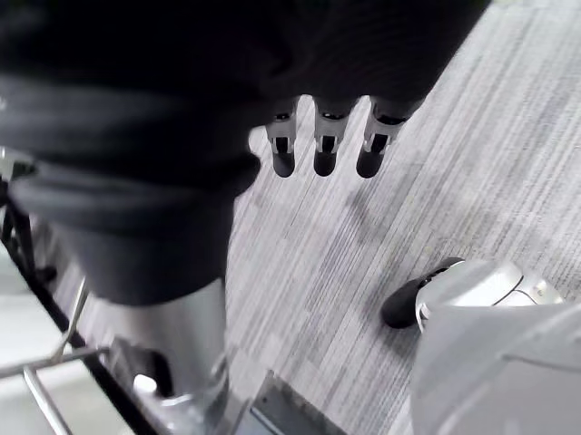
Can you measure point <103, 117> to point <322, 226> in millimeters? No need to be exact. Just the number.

585

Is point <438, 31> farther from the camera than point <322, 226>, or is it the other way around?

point <322, 226>

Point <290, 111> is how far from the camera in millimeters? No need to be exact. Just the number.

142

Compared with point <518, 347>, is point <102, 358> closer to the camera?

no

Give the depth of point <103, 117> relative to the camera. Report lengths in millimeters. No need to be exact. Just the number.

47

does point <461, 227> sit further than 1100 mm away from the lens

no

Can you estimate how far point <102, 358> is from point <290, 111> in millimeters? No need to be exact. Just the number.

1072

